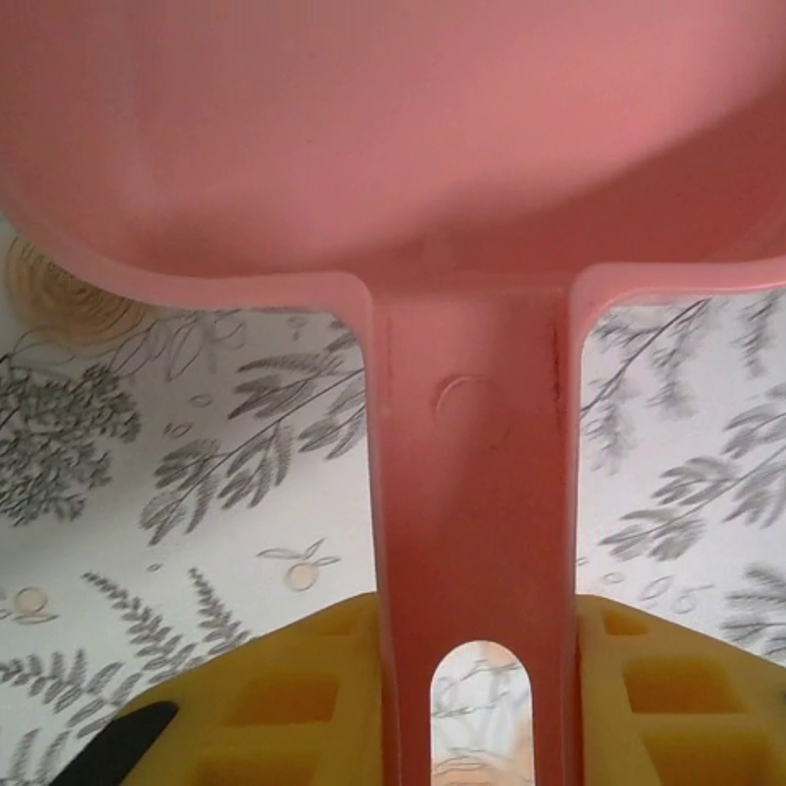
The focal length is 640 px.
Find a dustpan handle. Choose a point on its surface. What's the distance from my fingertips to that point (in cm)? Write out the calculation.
Where the fingertips would meet: at (481, 627), depth ≈ 9.4 cm
Dustpan handle: at (472, 372), depth ≈ 7.4 cm
Ahead = object depth − fingertip depth = 7.4 − 9.4 = -2.0 cm
Right of the fingertips ≈ -0.1 cm
Down from the fingertips ≈ -3.7 cm
Distance = √(ahead² + right² + down²) = √((-2.0)² + (-0.1)² + (-3.7)²) = 4.2 cm
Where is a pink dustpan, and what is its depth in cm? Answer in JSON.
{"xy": [454, 176], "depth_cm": 10.9}
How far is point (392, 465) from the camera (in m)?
0.075
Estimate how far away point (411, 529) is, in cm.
7.5
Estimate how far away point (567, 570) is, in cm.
7.7
